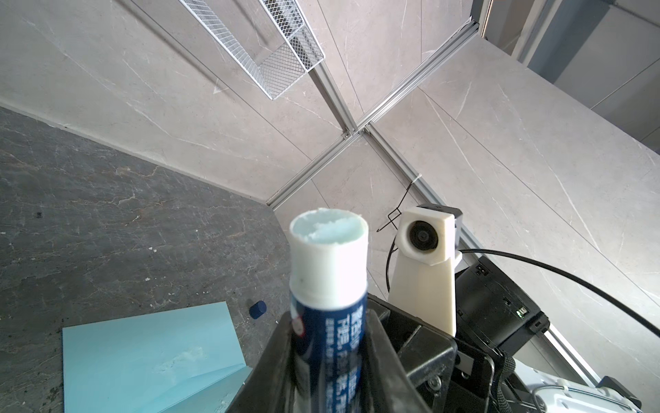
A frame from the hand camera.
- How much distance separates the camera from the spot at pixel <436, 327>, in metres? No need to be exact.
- 0.16 metres
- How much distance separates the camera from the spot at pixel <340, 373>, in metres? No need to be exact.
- 0.06 metres
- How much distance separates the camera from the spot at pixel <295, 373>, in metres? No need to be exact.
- 0.07 metres
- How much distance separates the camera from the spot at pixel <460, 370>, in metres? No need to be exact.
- 0.15 metres
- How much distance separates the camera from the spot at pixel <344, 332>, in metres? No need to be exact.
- 0.07 metres
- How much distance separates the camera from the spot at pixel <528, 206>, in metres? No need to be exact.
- 0.63 metres
